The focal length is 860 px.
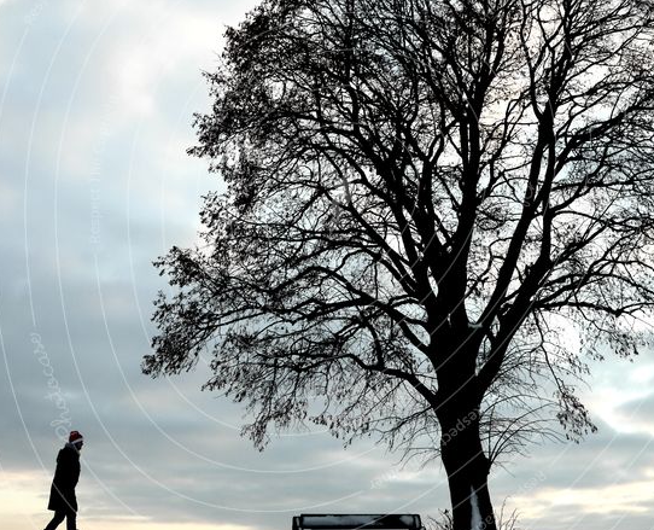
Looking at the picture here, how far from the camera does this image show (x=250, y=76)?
1945cm

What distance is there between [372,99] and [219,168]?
12.5ft

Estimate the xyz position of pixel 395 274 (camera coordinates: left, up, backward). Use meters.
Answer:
(-1.52, -0.21, -19.15)

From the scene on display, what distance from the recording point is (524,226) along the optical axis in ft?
60.6

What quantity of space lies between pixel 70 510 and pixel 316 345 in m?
5.95

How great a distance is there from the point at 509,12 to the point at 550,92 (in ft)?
6.69

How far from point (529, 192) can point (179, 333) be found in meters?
8.14

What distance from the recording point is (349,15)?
62.9ft

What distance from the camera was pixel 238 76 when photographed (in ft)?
64.5

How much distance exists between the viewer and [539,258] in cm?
1807

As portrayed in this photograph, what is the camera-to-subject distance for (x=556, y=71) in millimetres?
19237

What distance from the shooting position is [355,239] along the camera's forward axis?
19.0 m

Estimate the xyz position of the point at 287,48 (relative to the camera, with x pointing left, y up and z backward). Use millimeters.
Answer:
(877, 4822, -19041)

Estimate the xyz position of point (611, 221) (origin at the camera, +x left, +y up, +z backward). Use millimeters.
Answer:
(-6137, 938, -18440)

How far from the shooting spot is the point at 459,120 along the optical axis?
19.2 metres

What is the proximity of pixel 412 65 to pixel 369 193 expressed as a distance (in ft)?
9.87

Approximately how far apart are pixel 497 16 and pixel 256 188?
21.8 ft

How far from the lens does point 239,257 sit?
60.9 feet
